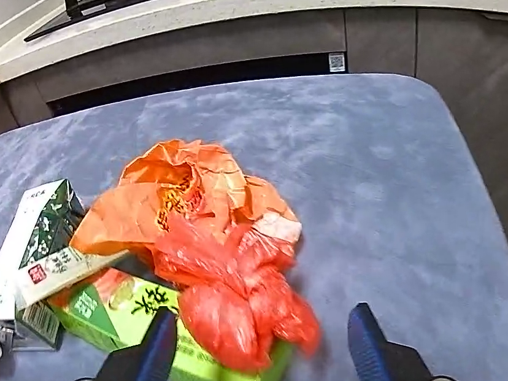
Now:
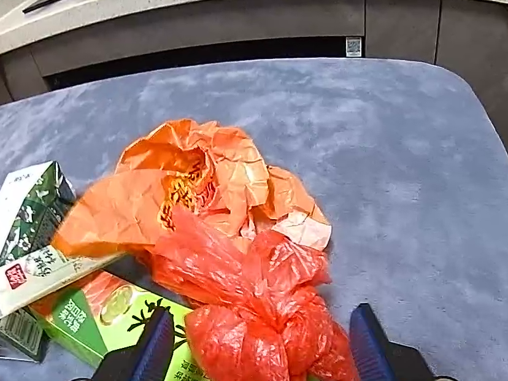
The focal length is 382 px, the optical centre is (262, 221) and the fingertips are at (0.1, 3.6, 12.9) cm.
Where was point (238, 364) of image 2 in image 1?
[216, 327]
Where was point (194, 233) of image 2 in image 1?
[184, 232]
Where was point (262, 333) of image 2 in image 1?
[234, 302]
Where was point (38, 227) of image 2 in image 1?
[54, 234]
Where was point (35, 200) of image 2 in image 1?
[50, 212]
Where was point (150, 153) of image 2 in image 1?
[146, 169]
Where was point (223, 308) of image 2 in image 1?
[206, 286]
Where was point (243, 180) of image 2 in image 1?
[225, 188]
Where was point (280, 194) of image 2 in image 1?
[256, 199]
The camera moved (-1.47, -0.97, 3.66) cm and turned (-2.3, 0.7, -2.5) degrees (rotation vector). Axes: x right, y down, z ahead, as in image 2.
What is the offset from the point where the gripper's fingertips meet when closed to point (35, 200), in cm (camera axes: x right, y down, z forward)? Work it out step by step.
Same point in image 1: (50, 212)
Lens distortion: large, but it mostly cancels out here
Corrected for the turn = (50, 212) rotated by (2.3, -0.7, 2.5) degrees = (44, 187)
Disparity in y = 187 - 200 = -13 px
Pixels from centre = 187 - 221 = -34 px
Depth = (focal length * move down - pixels from centre * move ahead) / disparity = (382 * (-0.97) - (-34) * 3.66) / (-13) = (-370.54 - (-124.44)) / (-13) = -246.1 / (-13) = 18.9 cm
Right of the camera: about -12.9 cm
Down from the camera: about -1.2 cm
From the fingertips = (right, down, depth) - fingertips = (-12.9, -1.2, 18.9) - (0.1, 3.6, 12.9) = (-13.0, -4.8, 6.0) cm
If I closed now, would that point be between the fingertips? no
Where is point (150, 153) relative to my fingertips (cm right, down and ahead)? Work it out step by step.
Same point in image 1: (146, 169)
Lens distortion: small
Corrected for the turn = (146, 169) rotated by (2.3, -0.7, 2.5) degrees = (143, 148)
Disparity in x = 143 - 150 = -7 px, too small to triangulate
Depth: about 17.7 cm
Right of the camera: about -5.4 cm
Down from the camera: about -3.3 cm
From the fingertips = (right, down, depth) - fingertips = (-5.4, -3.3, 17.7) - (0.1, 3.6, 12.9) = (-5.5, -6.9, 4.8) cm
If I closed now, would that point be between the fingertips? no
